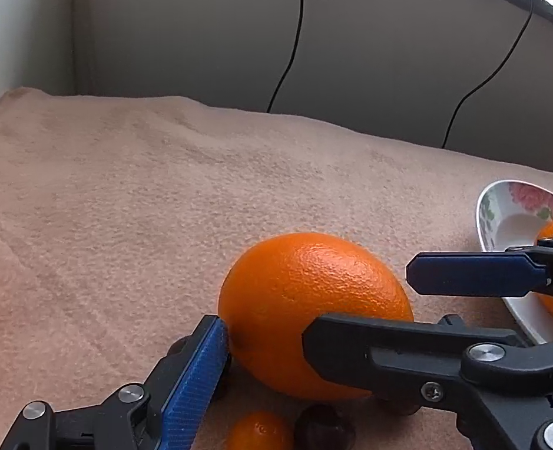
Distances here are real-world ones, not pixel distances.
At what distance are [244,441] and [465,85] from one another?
0.456 meters

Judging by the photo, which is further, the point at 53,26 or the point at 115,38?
the point at 115,38

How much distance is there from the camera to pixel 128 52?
369mm

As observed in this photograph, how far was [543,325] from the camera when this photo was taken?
17.0 centimetres

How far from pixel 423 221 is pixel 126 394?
209mm

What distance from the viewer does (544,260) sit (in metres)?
0.111

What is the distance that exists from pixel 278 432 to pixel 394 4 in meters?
0.401

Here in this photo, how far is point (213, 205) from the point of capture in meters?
0.206

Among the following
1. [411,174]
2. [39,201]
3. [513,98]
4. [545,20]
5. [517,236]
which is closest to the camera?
[39,201]

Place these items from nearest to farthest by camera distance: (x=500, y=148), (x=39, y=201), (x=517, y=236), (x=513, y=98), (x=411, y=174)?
(x=39, y=201)
(x=517, y=236)
(x=411, y=174)
(x=513, y=98)
(x=500, y=148)

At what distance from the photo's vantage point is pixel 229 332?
4.81 inches

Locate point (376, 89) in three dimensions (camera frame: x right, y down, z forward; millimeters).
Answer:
(116, -163, 403)

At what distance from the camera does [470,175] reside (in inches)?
11.29

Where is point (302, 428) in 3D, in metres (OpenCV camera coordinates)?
(0.007, 0.074, 0.117)

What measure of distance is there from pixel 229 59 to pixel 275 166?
0.209m

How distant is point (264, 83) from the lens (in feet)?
1.301

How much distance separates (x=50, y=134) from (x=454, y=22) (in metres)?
0.423

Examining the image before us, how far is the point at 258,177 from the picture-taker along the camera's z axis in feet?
0.753

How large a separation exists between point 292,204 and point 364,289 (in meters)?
0.107

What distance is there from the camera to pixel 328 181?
236 millimetres

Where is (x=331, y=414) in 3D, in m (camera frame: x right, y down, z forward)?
(0.018, 0.071, 0.121)

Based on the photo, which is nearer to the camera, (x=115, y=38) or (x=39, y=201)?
(x=39, y=201)

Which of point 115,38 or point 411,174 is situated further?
point 115,38
